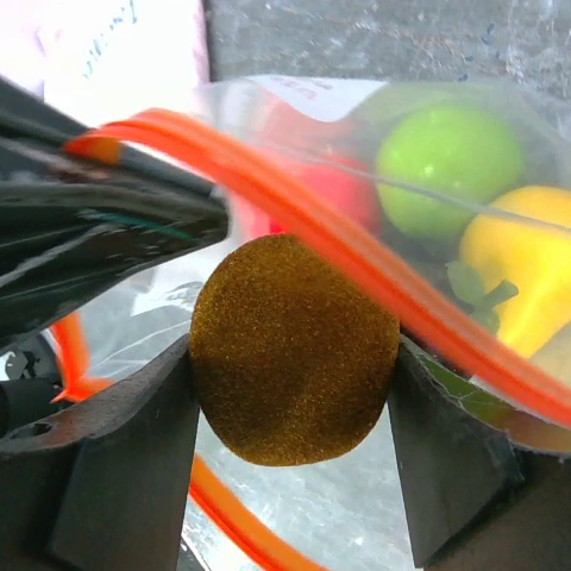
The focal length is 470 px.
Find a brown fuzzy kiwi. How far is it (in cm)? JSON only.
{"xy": [294, 350], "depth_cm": 11.6}
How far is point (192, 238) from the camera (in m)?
0.124
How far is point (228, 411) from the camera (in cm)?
11.9
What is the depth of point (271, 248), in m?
0.119
